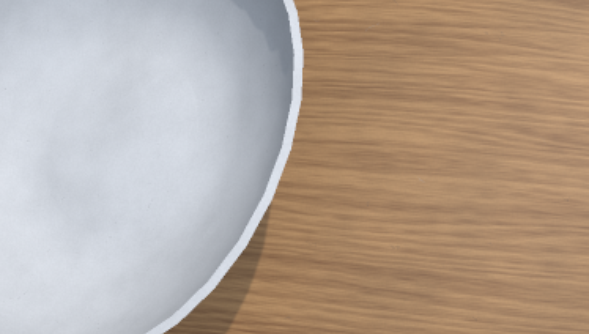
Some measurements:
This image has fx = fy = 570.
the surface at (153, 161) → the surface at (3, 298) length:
82 mm
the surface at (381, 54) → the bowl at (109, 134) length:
116 mm
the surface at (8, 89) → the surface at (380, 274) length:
188 mm
